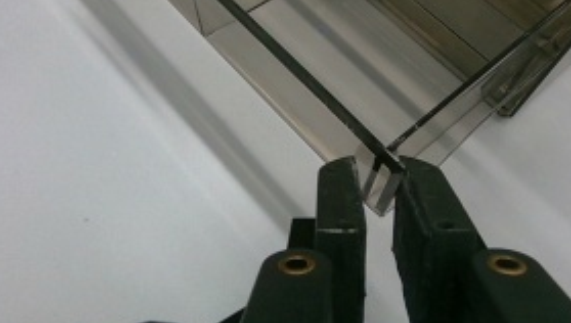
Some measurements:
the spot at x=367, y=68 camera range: 17.9 cm
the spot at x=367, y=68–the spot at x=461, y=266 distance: 12.6 cm
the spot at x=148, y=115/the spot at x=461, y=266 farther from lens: the spot at x=148, y=115
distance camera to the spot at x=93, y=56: 17.5 cm
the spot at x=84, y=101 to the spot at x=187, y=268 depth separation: 2.8 cm
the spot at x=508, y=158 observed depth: 16.2 cm
